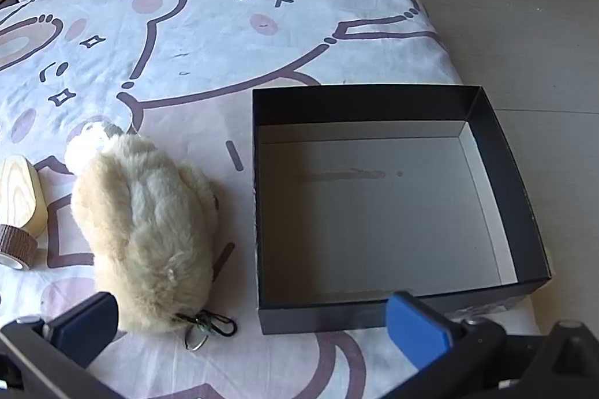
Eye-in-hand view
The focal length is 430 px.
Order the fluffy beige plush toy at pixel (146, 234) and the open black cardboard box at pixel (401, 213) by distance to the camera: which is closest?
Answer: the fluffy beige plush toy
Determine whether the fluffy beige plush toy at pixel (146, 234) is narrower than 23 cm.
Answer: yes
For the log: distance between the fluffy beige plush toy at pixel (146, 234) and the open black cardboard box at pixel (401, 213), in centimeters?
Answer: ~20.2 cm
